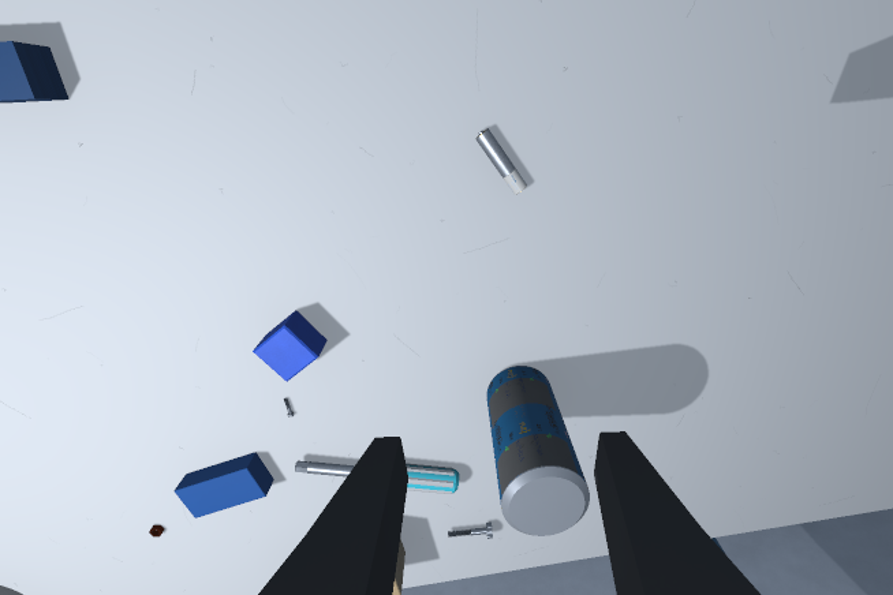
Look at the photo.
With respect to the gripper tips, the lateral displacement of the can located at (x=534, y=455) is 2.4 cm to the right.
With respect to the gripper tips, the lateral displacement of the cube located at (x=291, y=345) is 13.9 cm to the left.
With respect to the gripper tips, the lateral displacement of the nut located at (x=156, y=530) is 29.5 cm to the left.
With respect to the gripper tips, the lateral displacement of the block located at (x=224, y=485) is 21.6 cm to the left.
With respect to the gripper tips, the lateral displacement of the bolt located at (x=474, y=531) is 1.7 cm to the left.
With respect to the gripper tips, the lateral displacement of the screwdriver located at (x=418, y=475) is 6.3 cm to the left.
